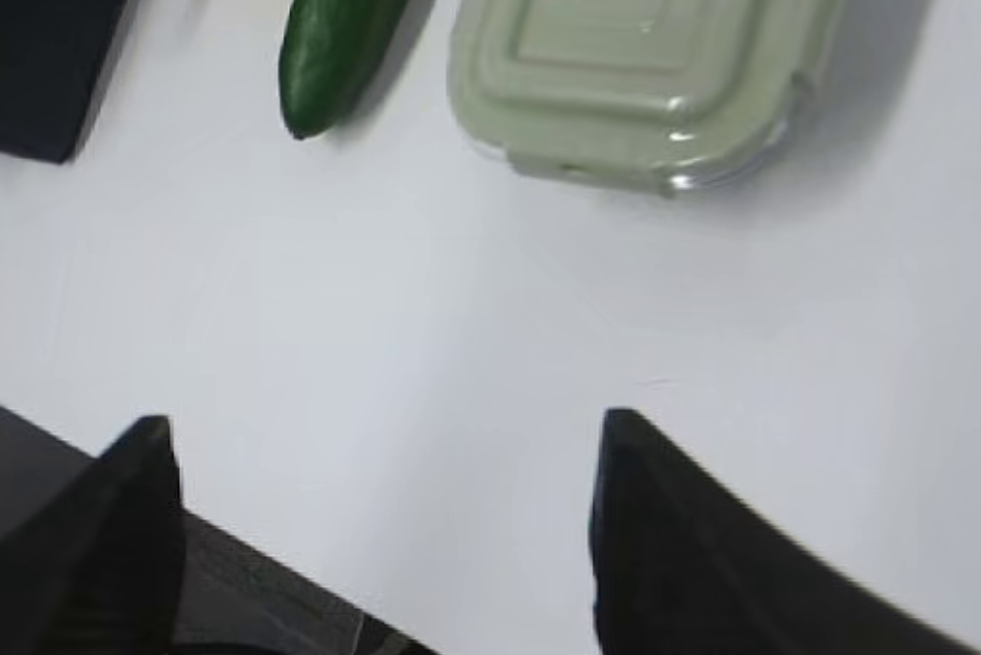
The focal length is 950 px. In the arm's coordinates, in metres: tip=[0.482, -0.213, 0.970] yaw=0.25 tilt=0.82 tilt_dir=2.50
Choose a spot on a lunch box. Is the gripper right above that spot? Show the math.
Lunch box: pixel (644, 14)
Where the gripper would land: (734, 456)
Gap right in the image ≈ -0.003 m
Gap up in the image ≈ 0.119 m
Image right, in the arm's axes = (cos(yaw), sin(yaw)) = (cos(0.25), sin(0.25)) = (0.969, 0.247)
Image up, in the arm's axes = (-sin(yaw), cos(yaw)) = (-0.247, 0.969)
Move = gap right × image right + gap up × image up = -0.003 × (0.969, 0.247) + 0.119 × (-0.247, 0.969) = (-0.032, 0.115) m
Target = tip + move = (0.482, -0.213) + (-0.032, 0.115) = (0.450, -0.098) m
Length of the move = √((-0.032)² + 0.115²) = 0.119 m
Lined up (within 0.02 m)? 0.119 ≥ 0.02, so no
